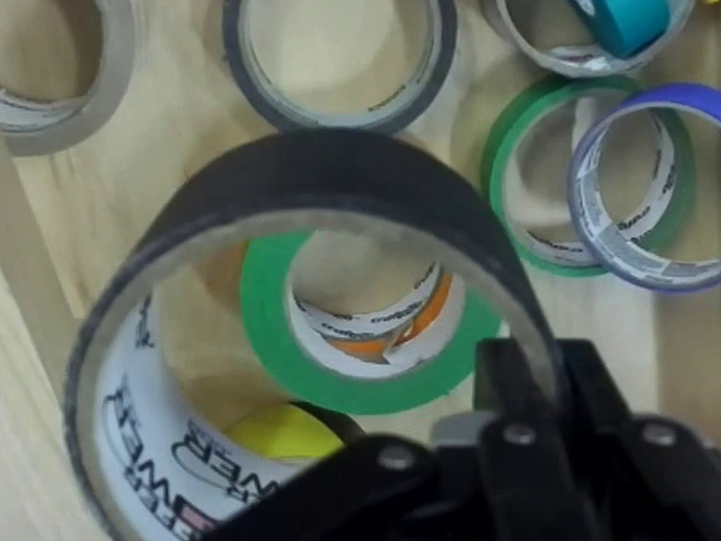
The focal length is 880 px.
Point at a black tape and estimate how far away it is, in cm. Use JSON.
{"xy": [389, 114], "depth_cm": 37.0}
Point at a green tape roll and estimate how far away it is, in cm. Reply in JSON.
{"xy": [661, 214], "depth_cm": 39.8}
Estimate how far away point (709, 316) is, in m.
0.449
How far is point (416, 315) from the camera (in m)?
0.412
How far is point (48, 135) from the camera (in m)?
0.342
